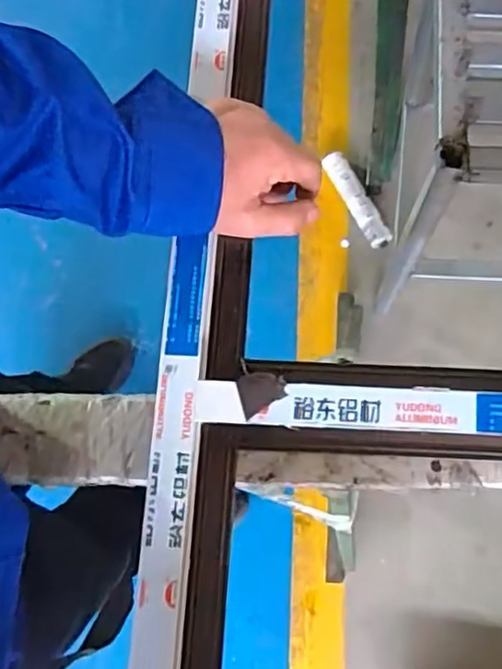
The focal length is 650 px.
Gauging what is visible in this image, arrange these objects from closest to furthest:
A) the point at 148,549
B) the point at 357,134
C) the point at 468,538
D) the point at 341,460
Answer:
the point at 148,549, the point at 341,460, the point at 468,538, the point at 357,134

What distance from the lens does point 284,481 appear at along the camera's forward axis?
51.8cm

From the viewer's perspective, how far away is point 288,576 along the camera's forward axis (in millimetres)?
1300

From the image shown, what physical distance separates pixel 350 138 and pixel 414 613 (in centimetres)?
96.5

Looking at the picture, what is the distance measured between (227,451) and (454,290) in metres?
0.947

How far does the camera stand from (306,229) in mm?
1373

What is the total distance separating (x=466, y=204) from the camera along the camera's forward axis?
128.0cm

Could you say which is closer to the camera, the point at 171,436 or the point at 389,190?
the point at 171,436

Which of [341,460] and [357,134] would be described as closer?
[341,460]

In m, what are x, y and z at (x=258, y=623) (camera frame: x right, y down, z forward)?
(0.024, 0.536, 1.291)

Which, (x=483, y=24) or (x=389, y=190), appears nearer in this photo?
(x=483, y=24)

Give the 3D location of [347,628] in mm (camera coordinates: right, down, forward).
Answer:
(189, 541, 1256)

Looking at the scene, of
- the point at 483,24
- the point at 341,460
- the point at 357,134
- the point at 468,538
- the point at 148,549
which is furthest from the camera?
the point at 357,134

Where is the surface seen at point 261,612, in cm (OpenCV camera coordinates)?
(3.0, 51.7, 129.3)

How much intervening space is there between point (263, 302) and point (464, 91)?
747 millimetres

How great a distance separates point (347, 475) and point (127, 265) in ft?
3.200

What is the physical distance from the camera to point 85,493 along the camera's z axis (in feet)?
3.341

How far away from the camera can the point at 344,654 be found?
1.242m

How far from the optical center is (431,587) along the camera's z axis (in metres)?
1.222

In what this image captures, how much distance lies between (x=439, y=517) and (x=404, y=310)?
42.5 cm

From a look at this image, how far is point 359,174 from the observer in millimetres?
1357

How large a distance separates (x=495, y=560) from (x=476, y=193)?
2.350ft

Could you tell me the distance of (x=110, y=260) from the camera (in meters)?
1.403
